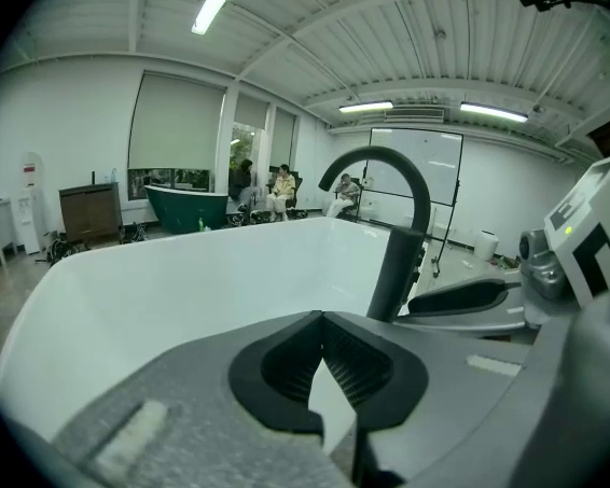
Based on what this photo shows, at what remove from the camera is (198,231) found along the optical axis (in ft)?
7.131

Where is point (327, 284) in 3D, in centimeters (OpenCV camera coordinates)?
(15.4, 29.2, 113.6)

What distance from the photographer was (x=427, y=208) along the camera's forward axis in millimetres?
182

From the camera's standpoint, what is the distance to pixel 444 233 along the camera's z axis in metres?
2.528

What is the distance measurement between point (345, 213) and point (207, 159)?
322.0 cm

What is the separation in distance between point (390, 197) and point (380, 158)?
4044 mm

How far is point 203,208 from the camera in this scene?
210.1cm

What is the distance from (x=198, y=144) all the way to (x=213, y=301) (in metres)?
2.951

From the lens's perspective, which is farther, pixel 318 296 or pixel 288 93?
pixel 288 93

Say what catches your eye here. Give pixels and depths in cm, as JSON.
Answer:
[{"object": "black arched faucet", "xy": [421, 205], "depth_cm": 18.3}]

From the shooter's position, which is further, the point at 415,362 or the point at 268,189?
the point at 268,189

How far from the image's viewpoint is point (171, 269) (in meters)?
0.536

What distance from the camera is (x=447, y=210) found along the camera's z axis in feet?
9.173

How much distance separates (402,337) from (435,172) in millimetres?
2159

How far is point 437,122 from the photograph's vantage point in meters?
2.189

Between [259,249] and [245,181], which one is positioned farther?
[245,181]

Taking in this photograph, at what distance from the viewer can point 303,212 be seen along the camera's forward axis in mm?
3684

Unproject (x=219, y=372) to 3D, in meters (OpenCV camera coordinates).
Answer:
(-0.045, 0.066, 0.068)
